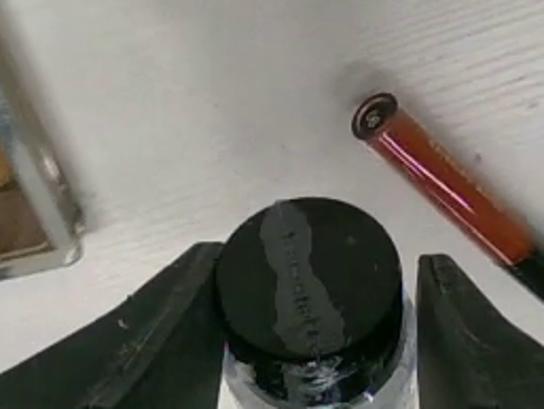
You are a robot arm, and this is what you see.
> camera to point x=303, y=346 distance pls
That's 4.9 inches.
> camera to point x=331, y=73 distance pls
That's 7.2 inches.
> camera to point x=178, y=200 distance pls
That's 8.1 inches.
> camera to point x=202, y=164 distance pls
That's 7.8 inches.
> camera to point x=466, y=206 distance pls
That's 8.1 inches.
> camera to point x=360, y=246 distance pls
That's 5.2 inches.
